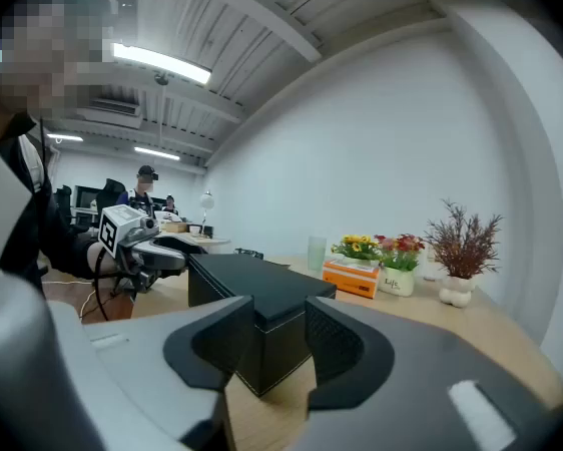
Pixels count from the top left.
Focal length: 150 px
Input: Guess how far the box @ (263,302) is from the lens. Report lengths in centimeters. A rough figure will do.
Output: 12
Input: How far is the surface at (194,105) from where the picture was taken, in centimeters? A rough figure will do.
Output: 177
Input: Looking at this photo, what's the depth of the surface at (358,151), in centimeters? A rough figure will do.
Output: 93
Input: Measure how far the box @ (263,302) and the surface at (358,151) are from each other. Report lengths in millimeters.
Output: 1137
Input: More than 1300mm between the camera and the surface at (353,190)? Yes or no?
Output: no
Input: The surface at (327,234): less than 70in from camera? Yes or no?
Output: yes
